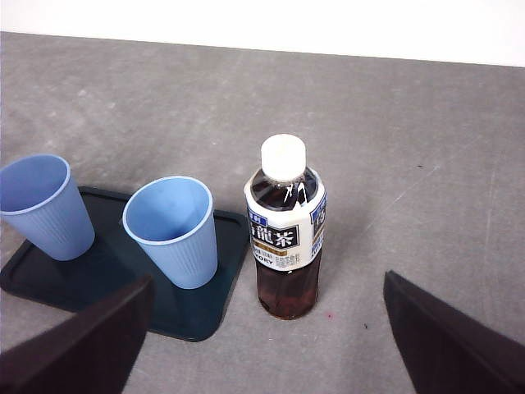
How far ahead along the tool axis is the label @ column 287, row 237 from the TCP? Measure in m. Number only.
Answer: 0.139
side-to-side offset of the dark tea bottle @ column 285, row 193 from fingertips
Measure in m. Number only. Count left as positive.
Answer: -0.011
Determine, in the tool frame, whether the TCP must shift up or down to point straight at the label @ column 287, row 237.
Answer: down
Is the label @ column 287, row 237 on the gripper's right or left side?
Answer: right
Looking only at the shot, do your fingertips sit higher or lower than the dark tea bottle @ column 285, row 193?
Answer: lower
